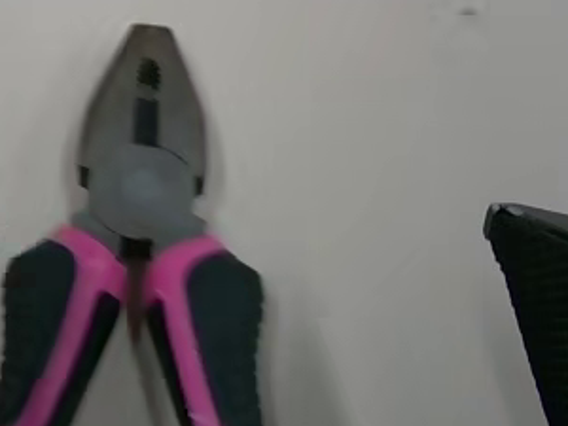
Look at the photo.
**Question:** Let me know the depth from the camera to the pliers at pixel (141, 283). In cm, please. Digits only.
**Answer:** 15

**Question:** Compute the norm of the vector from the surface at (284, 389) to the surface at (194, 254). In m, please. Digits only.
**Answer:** 0.03

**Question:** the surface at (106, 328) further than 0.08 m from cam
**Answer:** yes

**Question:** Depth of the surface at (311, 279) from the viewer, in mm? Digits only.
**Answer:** 160

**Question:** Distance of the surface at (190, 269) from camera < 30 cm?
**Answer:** yes

